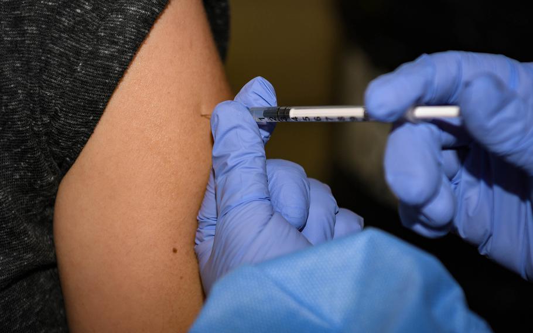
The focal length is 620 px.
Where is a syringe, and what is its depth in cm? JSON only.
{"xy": [343, 112], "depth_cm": 30.7}
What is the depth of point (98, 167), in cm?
33.4
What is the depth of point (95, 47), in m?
0.329
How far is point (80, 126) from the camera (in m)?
0.330
